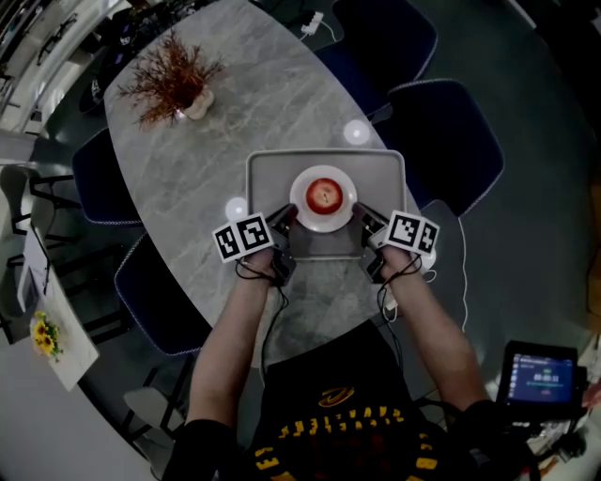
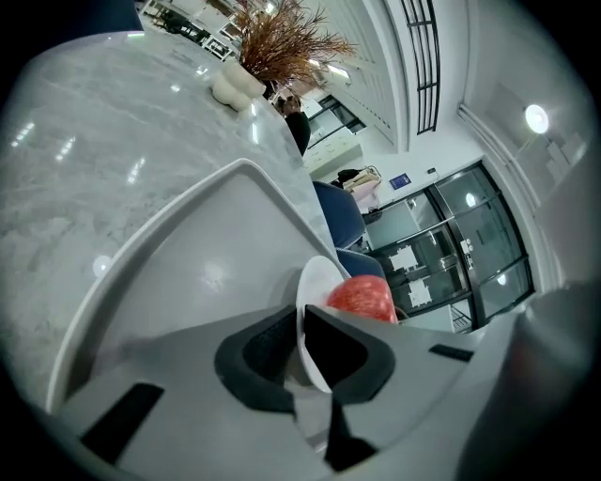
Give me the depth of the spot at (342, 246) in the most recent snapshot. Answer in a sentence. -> The estimated depth of the spot at (342, 246) in the most recent snapshot from the camera is 63.3 centimeters.
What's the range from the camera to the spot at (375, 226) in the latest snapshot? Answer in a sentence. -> Looking through the camera, the spot at (375, 226) in the latest snapshot is about 319.9 centimeters away.
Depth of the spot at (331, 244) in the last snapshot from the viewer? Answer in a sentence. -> The spot at (331, 244) in the last snapshot lies at roughly 37.8 centimeters from the camera.
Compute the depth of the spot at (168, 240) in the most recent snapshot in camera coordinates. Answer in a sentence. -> The spot at (168, 240) in the most recent snapshot has a depth from the camera of 7.2 centimeters.
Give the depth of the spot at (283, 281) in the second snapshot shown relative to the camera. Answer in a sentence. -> Judging by eye, the spot at (283, 281) in the second snapshot shown is 14.9 centimeters from the camera.
